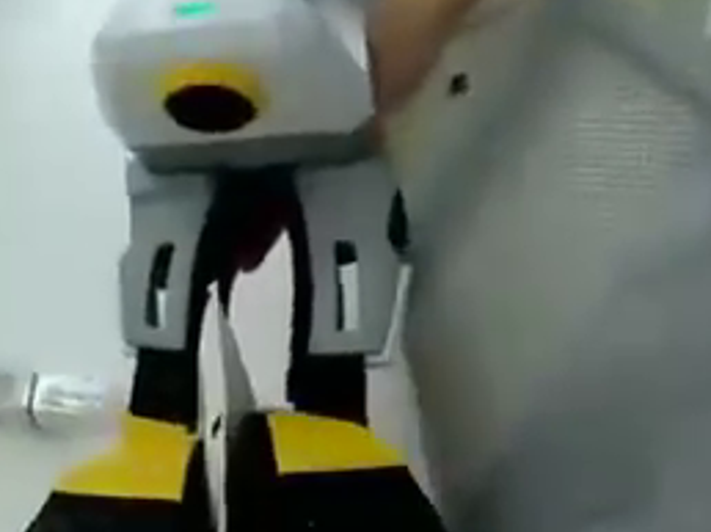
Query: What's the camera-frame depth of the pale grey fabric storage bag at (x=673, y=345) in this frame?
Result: 228 mm
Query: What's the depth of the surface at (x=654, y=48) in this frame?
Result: 231 mm
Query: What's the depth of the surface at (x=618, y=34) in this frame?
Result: 242 mm
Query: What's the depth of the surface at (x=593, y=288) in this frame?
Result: 254 mm
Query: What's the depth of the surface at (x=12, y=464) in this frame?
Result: 254 mm
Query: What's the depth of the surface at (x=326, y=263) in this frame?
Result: 176 mm
